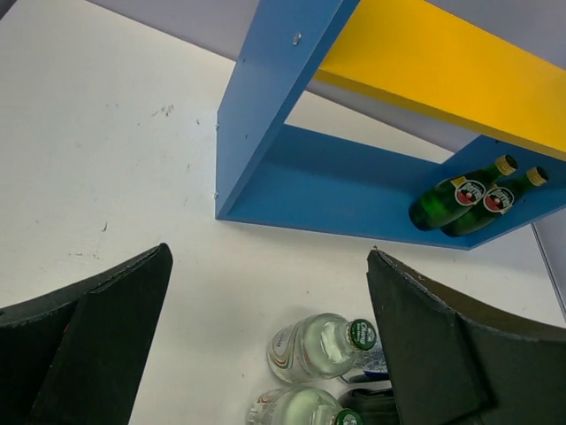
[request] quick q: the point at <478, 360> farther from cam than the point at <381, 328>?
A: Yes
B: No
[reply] B: No
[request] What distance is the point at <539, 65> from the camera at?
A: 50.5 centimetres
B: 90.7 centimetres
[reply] A: 50.5 centimetres
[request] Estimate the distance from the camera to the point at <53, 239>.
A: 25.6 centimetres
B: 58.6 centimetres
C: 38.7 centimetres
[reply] C: 38.7 centimetres
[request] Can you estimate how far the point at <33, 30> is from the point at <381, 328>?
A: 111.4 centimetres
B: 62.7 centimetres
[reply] B: 62.7 centimetres
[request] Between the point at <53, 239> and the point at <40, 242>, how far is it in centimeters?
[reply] 1.3 centimetres
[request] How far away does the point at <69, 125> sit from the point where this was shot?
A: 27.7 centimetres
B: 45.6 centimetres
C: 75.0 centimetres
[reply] B: 45.6 centimetres
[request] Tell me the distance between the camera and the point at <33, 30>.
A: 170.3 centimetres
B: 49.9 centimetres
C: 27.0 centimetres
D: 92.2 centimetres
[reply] B: 49.9 centimetres
